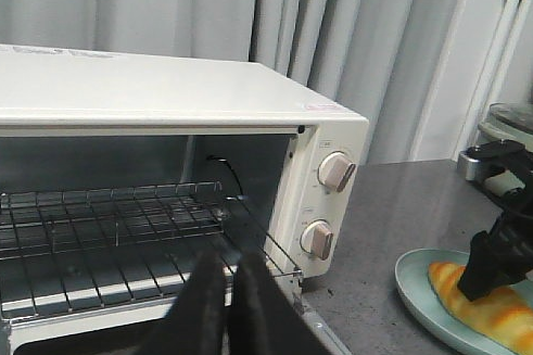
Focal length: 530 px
Hey, how wide's the knob at pixel x=316, y=238? Round it. Don't use digits.
one inch

what depth is the bread at
Round it. Don't use digits.
twenty-two inches

Quick one: depth of the oven? Round it. Don't use digits.
twenty-five inches

